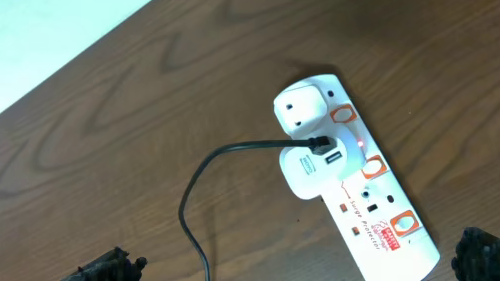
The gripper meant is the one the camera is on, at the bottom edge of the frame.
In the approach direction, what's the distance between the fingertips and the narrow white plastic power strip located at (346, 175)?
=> 6.3 in
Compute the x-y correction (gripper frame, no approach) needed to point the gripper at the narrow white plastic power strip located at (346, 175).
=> right: 2.0 in; down: 2.3 in
